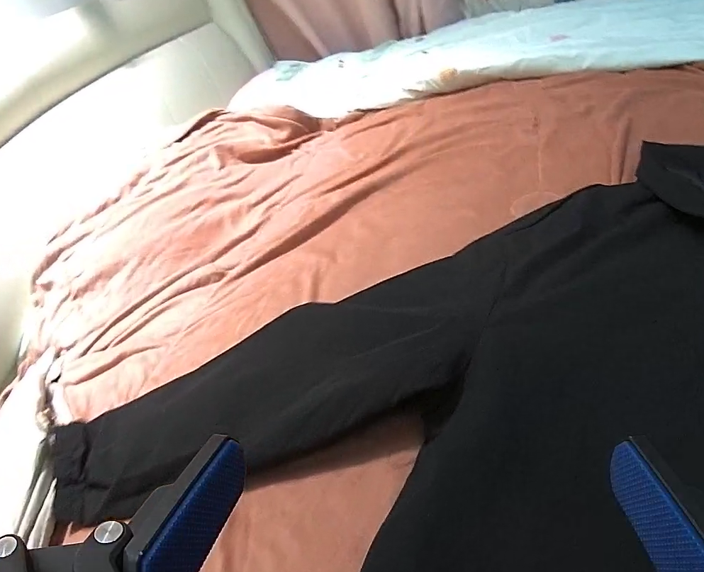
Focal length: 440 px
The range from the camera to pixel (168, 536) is 0.068 m.
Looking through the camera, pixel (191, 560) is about 0.073 m away.
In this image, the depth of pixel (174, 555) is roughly 0.068 m.
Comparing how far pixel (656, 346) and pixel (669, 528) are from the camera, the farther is pixel (656, 346).
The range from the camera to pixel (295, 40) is 1.407 m.
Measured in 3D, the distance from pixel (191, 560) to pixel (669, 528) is 0.098 m.
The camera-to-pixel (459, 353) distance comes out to 0.260 m.
